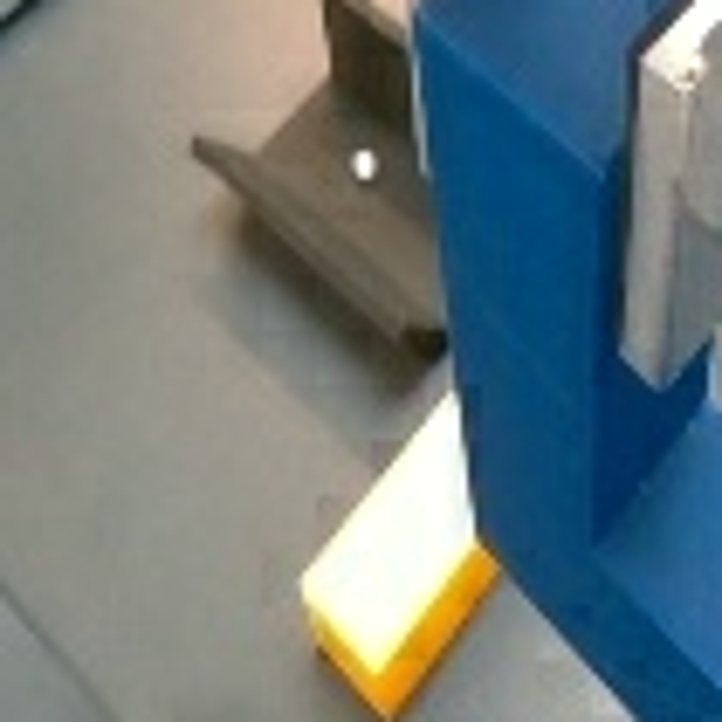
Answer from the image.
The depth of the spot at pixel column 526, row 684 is 381 mm.
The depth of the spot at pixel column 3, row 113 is 544 mm.
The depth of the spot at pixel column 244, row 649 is 404 mm.
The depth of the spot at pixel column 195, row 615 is 413 mm.
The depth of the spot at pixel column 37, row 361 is 476 mm.
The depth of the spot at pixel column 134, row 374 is 465 mm.
